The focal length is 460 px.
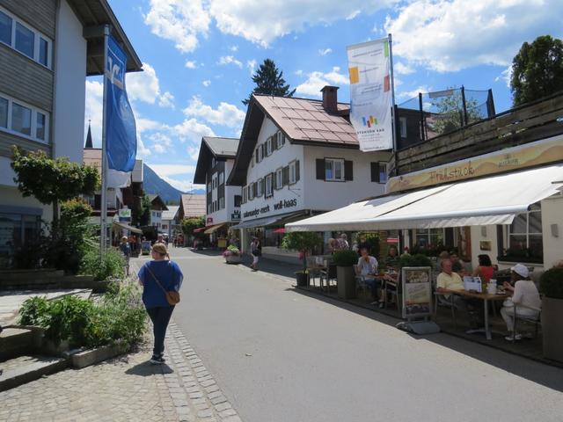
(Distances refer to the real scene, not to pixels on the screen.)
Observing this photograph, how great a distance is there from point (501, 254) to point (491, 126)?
373cm

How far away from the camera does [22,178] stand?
11938 mm

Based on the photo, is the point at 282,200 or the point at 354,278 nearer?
the point at 354,278

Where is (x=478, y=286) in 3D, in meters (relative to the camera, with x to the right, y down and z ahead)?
(3.23, 1.24, 7.57)

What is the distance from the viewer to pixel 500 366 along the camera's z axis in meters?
5.76

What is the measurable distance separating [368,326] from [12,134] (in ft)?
44.2

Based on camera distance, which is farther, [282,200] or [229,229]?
[229,229]

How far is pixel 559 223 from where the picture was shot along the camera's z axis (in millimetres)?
10938

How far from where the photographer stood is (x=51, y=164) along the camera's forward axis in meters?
12.0

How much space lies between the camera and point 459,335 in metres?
7.46

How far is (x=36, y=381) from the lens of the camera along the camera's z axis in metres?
5.25

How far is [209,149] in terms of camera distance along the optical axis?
5138 centimetres

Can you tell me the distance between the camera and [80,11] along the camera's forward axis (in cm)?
1911

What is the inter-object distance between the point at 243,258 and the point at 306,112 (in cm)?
1117

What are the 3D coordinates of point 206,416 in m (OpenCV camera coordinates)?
(-0.71, 1.94, 4.36)

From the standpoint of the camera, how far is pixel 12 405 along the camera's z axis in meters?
4.46

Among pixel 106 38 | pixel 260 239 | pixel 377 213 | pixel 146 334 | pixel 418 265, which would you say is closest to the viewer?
pixel 146 334

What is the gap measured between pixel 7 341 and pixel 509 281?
8920mm

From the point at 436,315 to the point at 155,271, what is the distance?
20.0ft

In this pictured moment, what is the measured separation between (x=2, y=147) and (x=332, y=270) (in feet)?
37.2

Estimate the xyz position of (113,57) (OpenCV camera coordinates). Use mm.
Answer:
(-5222, -4783, 14367)

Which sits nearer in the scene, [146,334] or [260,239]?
[146,334]

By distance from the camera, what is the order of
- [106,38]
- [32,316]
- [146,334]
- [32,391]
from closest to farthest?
1. [32,391]
2. [32,316]
3. [146,334]
4. [106,38]
